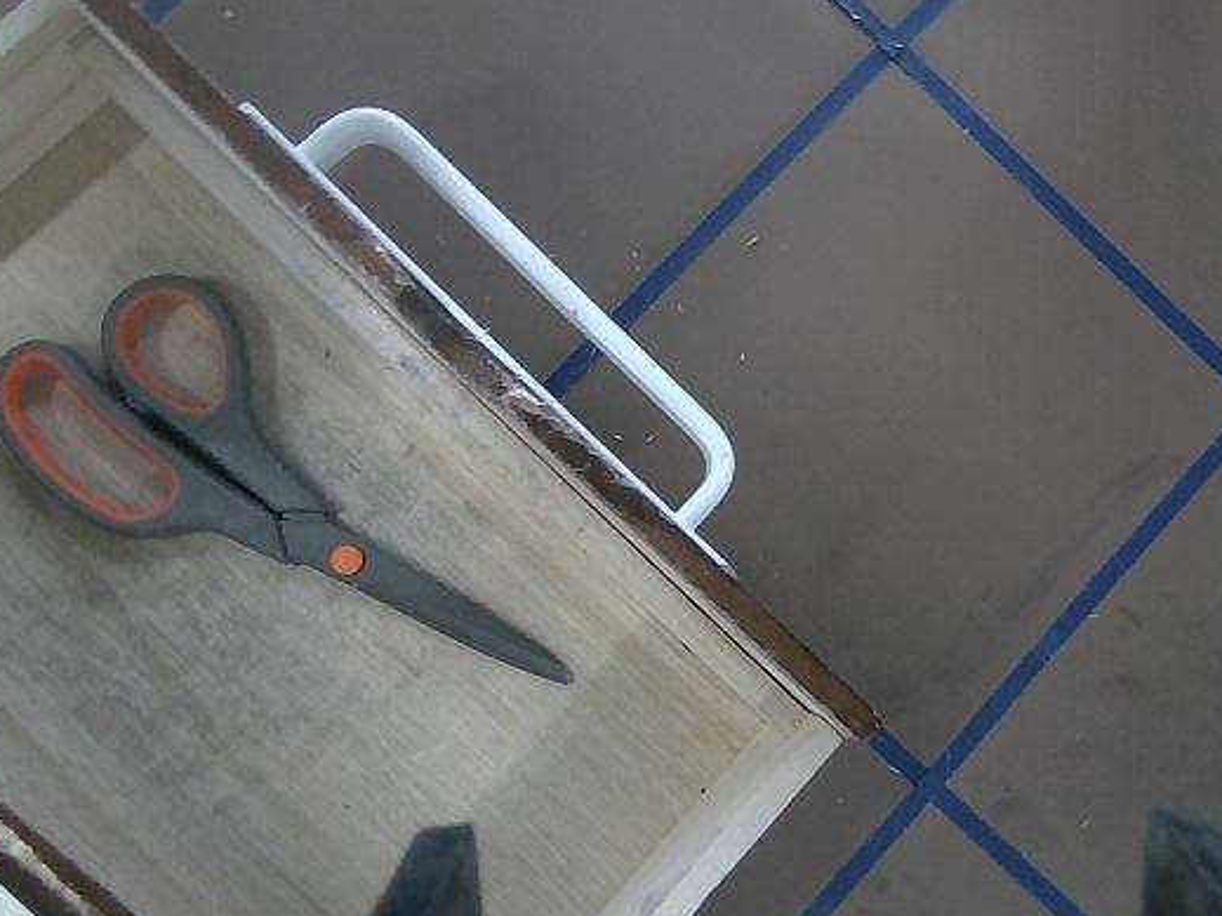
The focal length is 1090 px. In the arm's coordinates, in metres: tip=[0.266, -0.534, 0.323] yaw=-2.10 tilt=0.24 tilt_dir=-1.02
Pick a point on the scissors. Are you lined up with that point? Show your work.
Scissors: pixel (170, 458)
Going straight down, the gripper lands at: (696, 694)
Offset right in the image ~ -0.164 m
Offset up in the image ~ 0.078 m
Image right, in the arm's axes = (cos(yaw), sin(yaw)) = (cos(-2.10), sin(-2.10)) = (-0.505, -0.863)
Image up, in the arm's axes = (-sin(yaw), cos(yaw)) = (0.863, -0.505)
Move = offset right * image right + offset up * image up = -0.164 * (-0.505, -0.863) + 0.078 * (0.863, -0.505) = (0.150, 0.102) m
Goal = tip + move = (0.266, -0.534) + (0.150, 0.102) = (0.416, -0.432) m
Length of the move = sqrt(0.150**2 + 0.102**2) = 0.181 m
Lined up (within 0.02 m)? 0.181 >= 0.02, so no
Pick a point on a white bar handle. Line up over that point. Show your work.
White bar handle: pixel (359, 128)
Going straight down, the gripper lands at: (696, 694)
Offset right in the image ~ -0.102 m
Offset up in the image ~ 0.174 m
Image right, in the arm's axes = (cos(yaw), sin(yaw)) = (cos(-2.10), sin(-2.10)) = (-0.505, -0.863)
Image up, in the arm's axes = (-sin(yaw), cos(yaw)) = (0.863, -0.505)
Move = offset right * image right + offset up * image up = -0.102 * (-0.505, -0.863) + 0.174 * (0.863, -0.505) = (0.202, 0.000) m
Goal = tip + move = (0.266, -0.534) + (0.202, 0.000) = (0.468, -0.534) m
Length of the move = sqrt(0.202**2 + 0.000**2) = 0.202 m
Lined up to begin with (within 0.02 m)? 0.202 >= 0.02, so no
